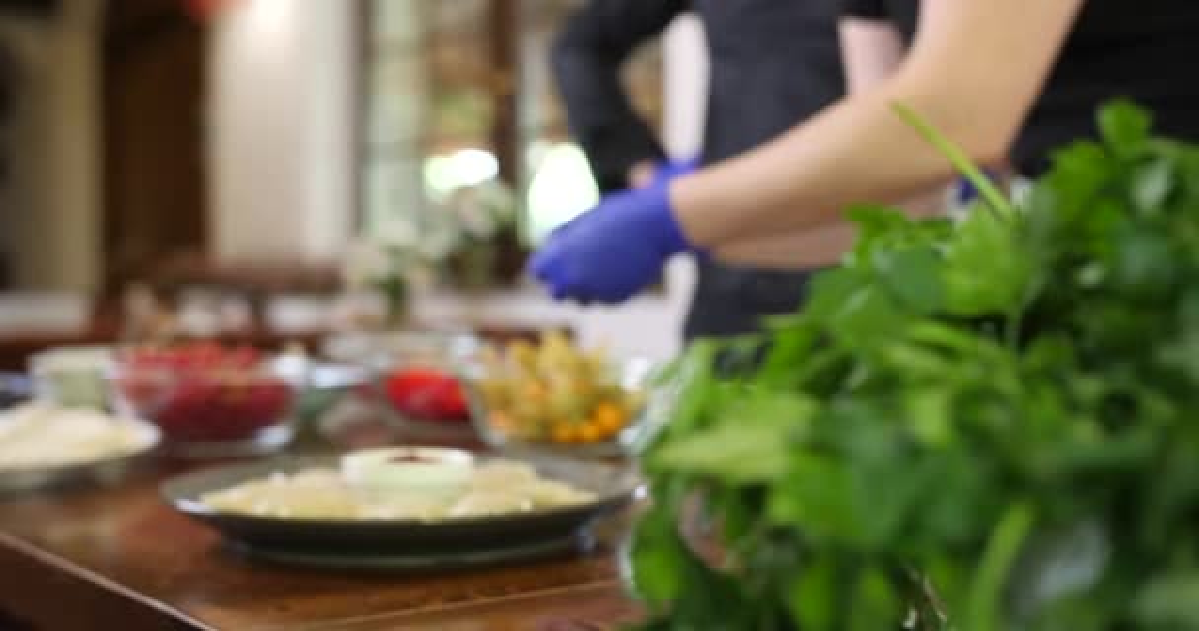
depth at the blue latex glove at 612,247 (cm): 187
true distance the white ceramic bowl at 409,470 to the spot at pixel 578,99 (cm): 101
farther item, the white ceramic bowl at 409,470 vs the glass bowl at 211,401: glass bowl
the bowl of orange garnish at 557,397 depth (from camera) (cm): 189
